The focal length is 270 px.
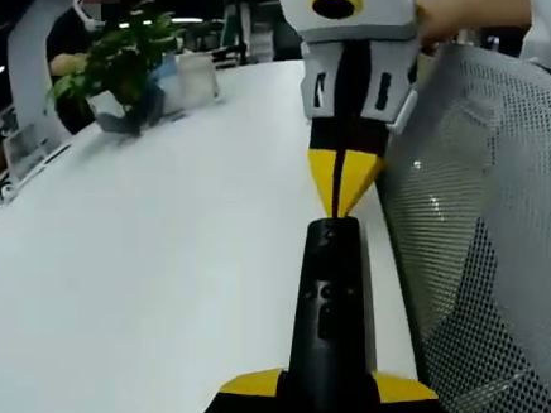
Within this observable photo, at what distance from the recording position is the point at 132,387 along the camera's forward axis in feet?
0.39

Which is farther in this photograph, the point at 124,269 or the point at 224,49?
the point at 224,49

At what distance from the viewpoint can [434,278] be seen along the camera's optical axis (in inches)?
6.59

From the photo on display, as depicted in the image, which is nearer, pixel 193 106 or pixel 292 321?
pixel 292 321

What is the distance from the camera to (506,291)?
11.1cm

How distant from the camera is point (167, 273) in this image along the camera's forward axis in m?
0.19

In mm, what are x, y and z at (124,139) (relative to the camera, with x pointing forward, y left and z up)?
(540, 357, 163)

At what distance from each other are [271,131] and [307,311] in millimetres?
322

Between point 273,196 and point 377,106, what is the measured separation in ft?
0.42

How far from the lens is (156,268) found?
197 millimetres

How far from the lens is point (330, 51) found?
0.16 meters

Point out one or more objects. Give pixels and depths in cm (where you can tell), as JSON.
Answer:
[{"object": "potted plant", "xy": [120, 53]}, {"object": "white table", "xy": [140, 268], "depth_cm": 20.0}, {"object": "long black remote", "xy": [326, 307], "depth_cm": 11.5}]

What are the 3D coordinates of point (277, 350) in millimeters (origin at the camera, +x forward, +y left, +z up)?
(131, 2, -78)

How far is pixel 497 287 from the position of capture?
11.8cm

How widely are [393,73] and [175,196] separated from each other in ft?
0.79

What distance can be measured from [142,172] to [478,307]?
0.42m

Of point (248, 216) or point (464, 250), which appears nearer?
point (464, 250)

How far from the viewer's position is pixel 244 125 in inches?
17.26
